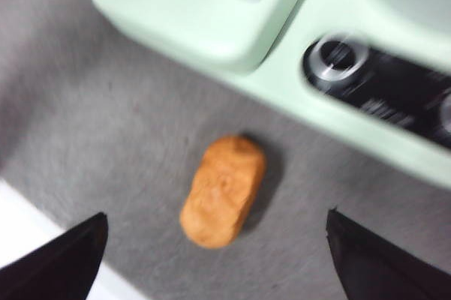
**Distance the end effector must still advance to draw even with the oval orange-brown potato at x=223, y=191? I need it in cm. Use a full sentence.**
The forward distance from the fingertips along the approach axis to the oval orange-brown potato at x=223, y=191 is 12.1 centimetres.

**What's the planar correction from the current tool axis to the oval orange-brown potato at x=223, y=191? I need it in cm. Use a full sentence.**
In the tool frame, pointing the fingers straight at the oval orange-brown potato at x=223, y=191 calls for a shift of 0.5 centimetres right and 5.6 centimetres down.

